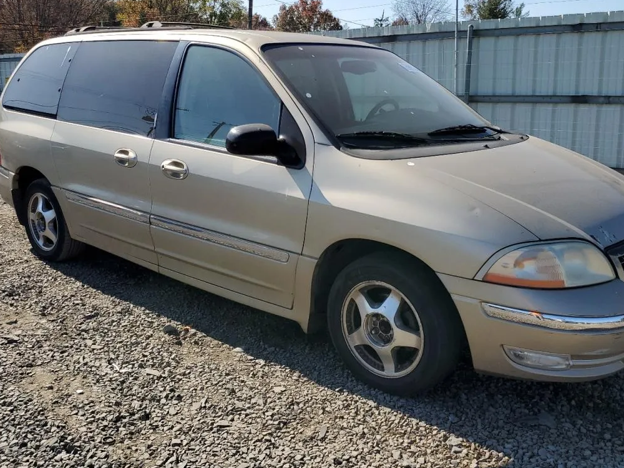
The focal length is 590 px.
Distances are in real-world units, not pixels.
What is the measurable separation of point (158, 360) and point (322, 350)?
96cm

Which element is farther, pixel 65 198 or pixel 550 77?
pixel 550 77

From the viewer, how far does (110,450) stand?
2695mm

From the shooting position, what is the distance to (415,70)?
4.28m

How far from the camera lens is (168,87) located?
154 inches

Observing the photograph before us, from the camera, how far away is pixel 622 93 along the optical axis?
324 inches

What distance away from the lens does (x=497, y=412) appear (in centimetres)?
292

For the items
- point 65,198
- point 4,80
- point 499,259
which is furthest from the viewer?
point 4,80

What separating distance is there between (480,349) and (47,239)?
401 cm

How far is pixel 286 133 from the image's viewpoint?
3.24m

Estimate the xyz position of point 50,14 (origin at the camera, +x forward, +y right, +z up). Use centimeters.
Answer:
(4055, -1754, 1479)

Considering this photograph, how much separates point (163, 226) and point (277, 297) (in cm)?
99

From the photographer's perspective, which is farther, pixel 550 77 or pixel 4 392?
pixel 550 77

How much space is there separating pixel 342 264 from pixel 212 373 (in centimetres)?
96

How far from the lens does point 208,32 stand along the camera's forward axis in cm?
390

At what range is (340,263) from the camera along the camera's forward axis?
3191 millimetres

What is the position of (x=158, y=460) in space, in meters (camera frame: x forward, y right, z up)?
(2.63, -0.66, -0.98)

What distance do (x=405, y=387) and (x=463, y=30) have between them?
7904 millimetres

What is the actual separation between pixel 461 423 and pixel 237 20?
55917 millimetres

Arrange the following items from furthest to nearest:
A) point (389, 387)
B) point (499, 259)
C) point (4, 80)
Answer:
point (4, 80) → point (389, 387) → point (499, 259)

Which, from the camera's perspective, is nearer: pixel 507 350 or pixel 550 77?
pixel 507 350

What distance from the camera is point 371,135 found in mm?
3230

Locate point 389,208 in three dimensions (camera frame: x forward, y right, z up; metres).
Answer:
(2.81, 0.37, 0.12)
